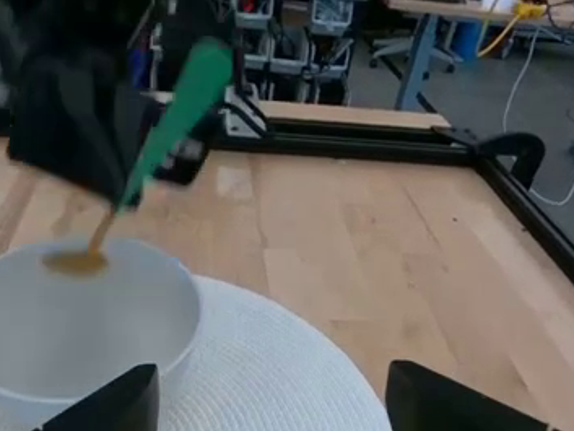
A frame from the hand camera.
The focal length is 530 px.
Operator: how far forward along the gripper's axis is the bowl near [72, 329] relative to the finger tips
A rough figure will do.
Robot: approx. 24 cm
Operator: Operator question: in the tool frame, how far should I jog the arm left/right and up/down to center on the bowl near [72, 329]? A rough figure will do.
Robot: 11 cm left / 10 cm down
